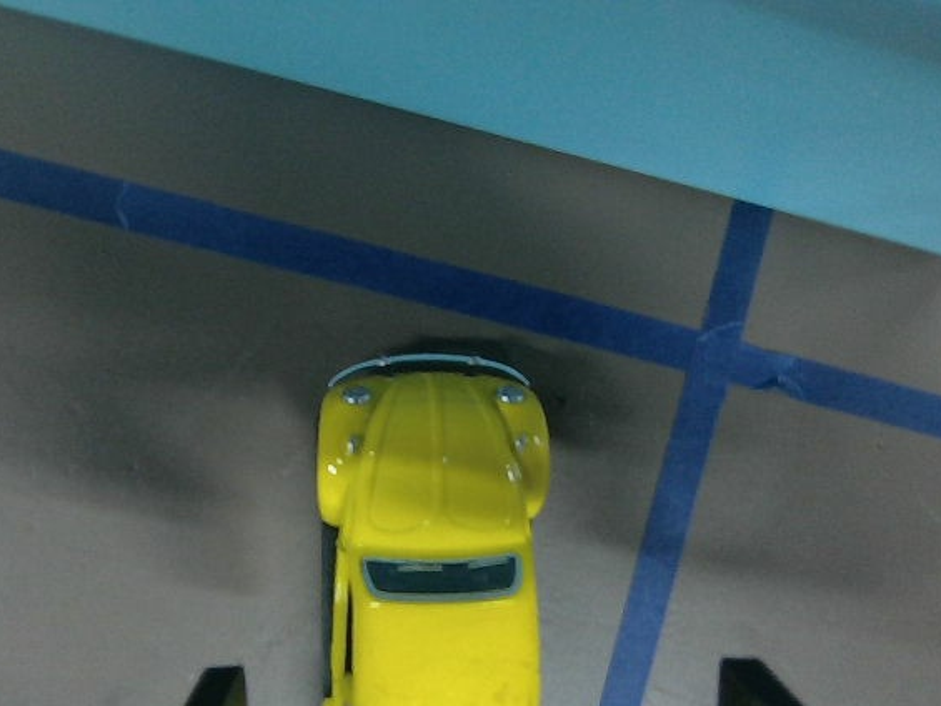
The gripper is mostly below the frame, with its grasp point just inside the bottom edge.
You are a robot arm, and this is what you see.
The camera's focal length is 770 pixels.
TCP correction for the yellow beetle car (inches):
0.4 left and 0.8 up
